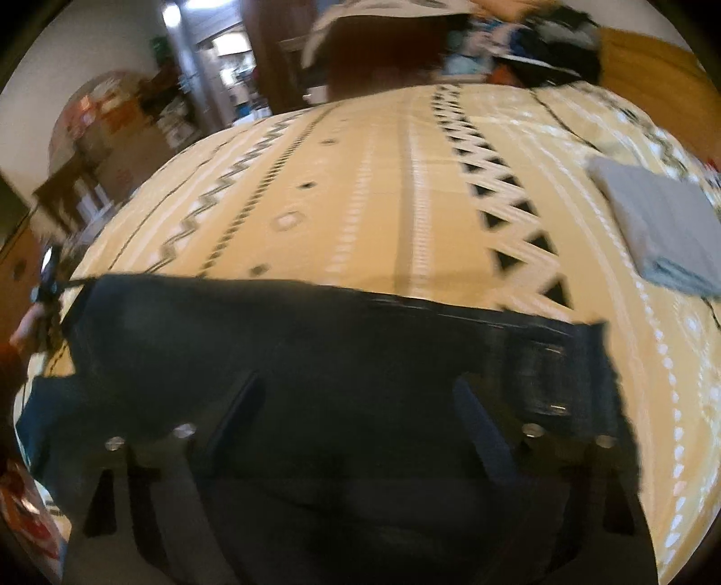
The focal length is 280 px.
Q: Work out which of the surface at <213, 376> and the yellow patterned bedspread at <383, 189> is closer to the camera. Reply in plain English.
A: In the depth comparison of the surface at <213, 376> and the yellow patterned bedspread at <383, 189>, the closer one is the surface at <213, 376>.
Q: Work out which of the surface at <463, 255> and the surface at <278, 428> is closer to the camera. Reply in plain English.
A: In the depth comparison of the surface at <463, 255> and the surface at <278, 428>, the closer one is the surface at <278, 428>.
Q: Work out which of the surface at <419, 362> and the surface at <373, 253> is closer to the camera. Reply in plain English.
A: In the depth comparison of the surface at <419, 362> and the surface at <373, 253>, the closer one is the surface at <419, 362>.
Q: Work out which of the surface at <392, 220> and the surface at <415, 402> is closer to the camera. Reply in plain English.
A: In the depth comparison of the surface at <392, 220> and the surface at <415, 402>, the closer one is the surface at <415, 402>.
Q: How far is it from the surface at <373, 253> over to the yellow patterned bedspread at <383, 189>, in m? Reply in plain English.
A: Measured point to point, the surface at <373, 253> and the yellow patterned bedspread at <383, 189> are 0.117 meters apart.
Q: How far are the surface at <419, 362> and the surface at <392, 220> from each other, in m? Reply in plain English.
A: Going straight from the surface at <419, 362> to the surface at <392, 220> covers 0.171 meters.
